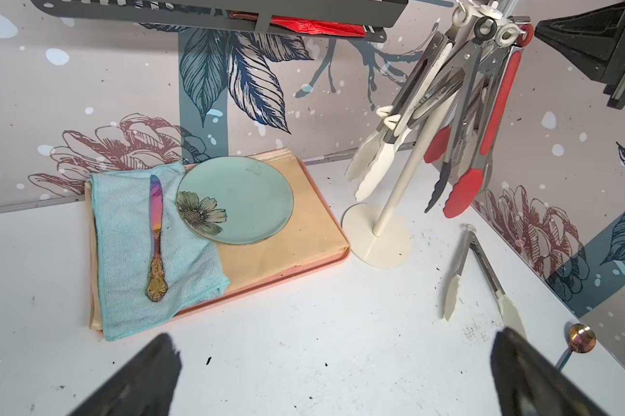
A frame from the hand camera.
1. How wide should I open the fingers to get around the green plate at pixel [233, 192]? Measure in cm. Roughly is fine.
20cm
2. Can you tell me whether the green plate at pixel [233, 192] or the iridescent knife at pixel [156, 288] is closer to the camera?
the iridescent knife
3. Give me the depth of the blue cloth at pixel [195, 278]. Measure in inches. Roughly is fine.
17in
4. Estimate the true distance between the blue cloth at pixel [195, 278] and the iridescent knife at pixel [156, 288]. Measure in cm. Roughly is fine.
5cm
